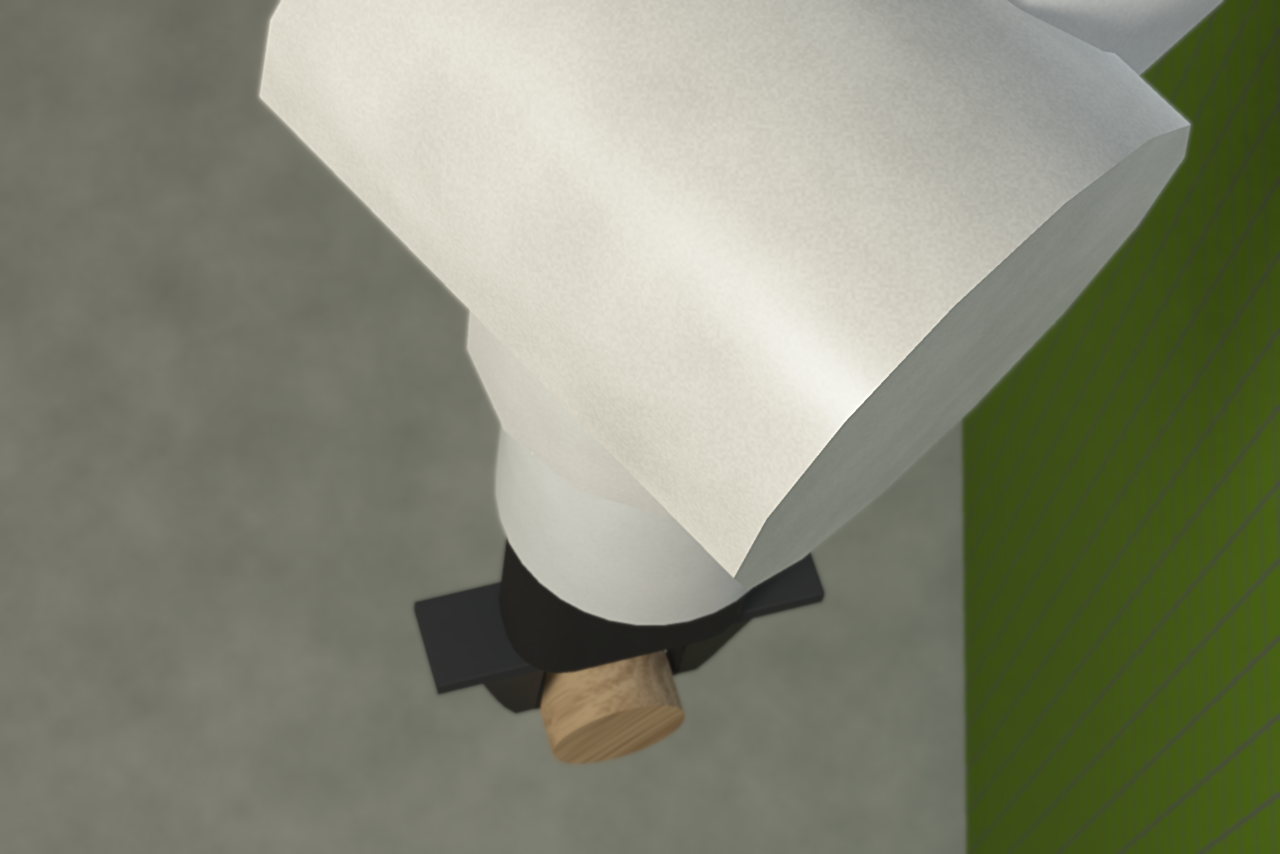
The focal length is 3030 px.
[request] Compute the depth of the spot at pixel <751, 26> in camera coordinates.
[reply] Somewhere near 47 centimetres.
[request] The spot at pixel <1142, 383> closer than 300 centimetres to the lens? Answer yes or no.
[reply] Yes.
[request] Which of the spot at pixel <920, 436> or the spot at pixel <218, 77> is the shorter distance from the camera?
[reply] The spot at pixel <920, 436>, it seems.
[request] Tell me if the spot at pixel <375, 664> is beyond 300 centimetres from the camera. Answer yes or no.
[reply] No.
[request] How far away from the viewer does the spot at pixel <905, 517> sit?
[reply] 187 centimetres from the camera.
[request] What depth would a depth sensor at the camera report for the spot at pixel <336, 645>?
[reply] Depth: 184 centimetres.
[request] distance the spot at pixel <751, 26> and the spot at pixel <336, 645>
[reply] Close to 140 centimetres.
